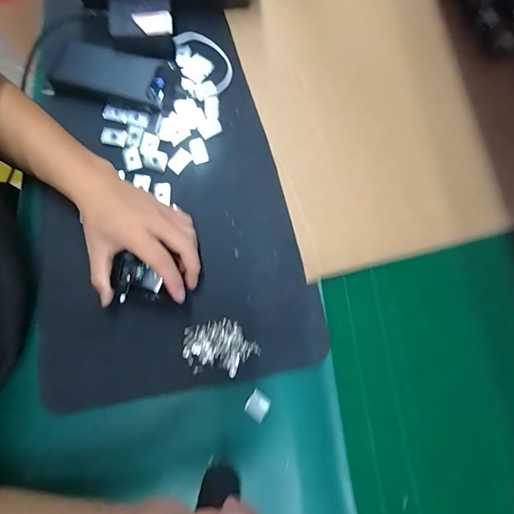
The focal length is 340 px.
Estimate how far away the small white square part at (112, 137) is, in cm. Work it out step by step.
Edges: (101, 134), (126, 139)
Real span ≈ 3.2 cm
Span in pixels = sqrt((126 - 101)^2 + (139 - 134)^2) = 25 px
Distance from the camera = focal length * real span / span in pixels = 340 * 3.2 / 25 = 43.5 cm
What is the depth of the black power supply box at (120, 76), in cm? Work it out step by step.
Edges: (53, 63), (175, 92)
Real span ≈ 16.3 cm
Span in pixels = sqrt((175 - 53)^2 + (92 - 63)^2) = 125 px
Distance from the camera = focal length * real span / span in pixels = 340 * 16.3 / 125 = 44.3 cm
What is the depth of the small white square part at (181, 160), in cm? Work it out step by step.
Edges: (188, 151), (171, 170)
Real span ≈ 3.1 cm
Span in pixels = sqrt((188 - 171)^2 + (170 - 151)^2) = 25 px
Distance from the camera = focal length * real span / span in pixels = 340 * 3.1 / 25 = 42.2 cm
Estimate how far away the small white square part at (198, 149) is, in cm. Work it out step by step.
Edges: (194, 138), (202, 163)
Real span ≈ 3.3 cm
Span in pixels = sqrt((202 - 194)^2 + (163 - 138)^2) = 26 px
Distance from the camera = focal length * real span / span in pixels = 340 * 3.3 / 26 = 43.2 cm
